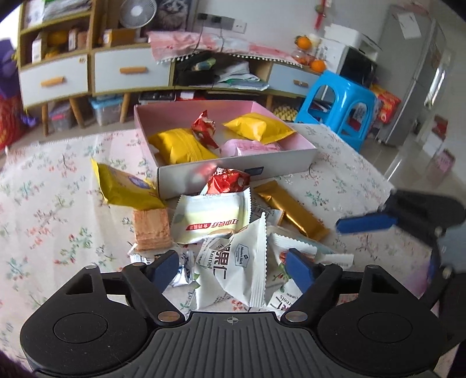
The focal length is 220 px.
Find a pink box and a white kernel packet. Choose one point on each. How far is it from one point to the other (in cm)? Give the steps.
Pink box: pixel (194, 175), depth ≈ 24.3 cm
White kernel packet: pixel (241, 270), depth ≈ 14.9 cm
Difference in the image plane ≈ 9.3 cm
Depth difference = 24.3 - 14.9 = 9.4 cm
Straight-line distance = √(difference in the image plane² + depth difference²) = √(9.3² + 9.4²) = 13.2 cm
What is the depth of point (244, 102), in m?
0.427
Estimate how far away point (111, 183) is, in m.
0.175
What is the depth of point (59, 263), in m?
0.159
